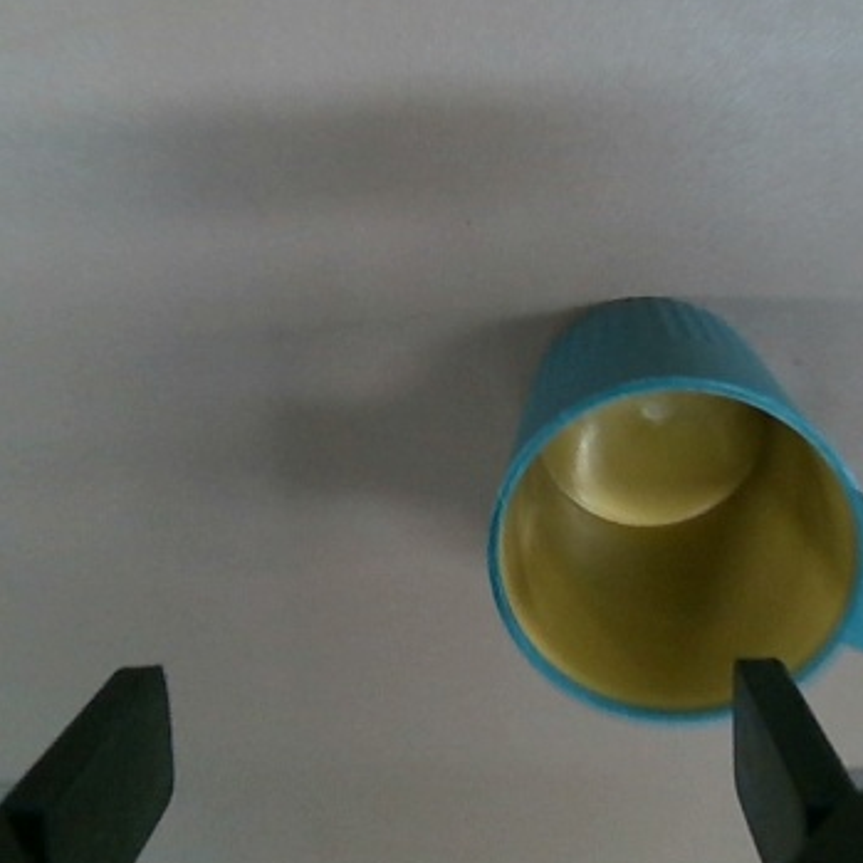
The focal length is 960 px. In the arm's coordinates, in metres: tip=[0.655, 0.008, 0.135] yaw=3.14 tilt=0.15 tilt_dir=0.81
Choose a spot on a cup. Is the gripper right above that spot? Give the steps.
Cup: pixel (676, 505)
Going straight down, the gripper lands at: (492, 532)
Gap right in the picture ≈ 0.048 m
Gap up in the picture ≈ -0.025 m, after correcting for the viewing angle (in raw pixels, the point is above the landing spot)
Picture right, in the arm's axes = (cos(yaw), sin(yaw)) = (cos(3.14), sin(3.14)) = (-1.000, 0.002)
Picture up, in the arm's axes = (-sin(yaw), cos(yaw)) = (-0.002, -1.000)
Move = gap right * picture right + gap up * picture up = 0.048 * (-1.000, 0.002) + (-0.025) * (-0.002, -1.000) = (-0.048, 0.025) m
New position = tip + move = (0.655, 0.008) + (-0.048, 0.025) = (0.607, 0.033) m
Distance to move = sqrt((-0.048)^2 + 0.025^2) = 0.054 m
Lined up (within 0.02 m)? 0.054 >= 0.02, so no
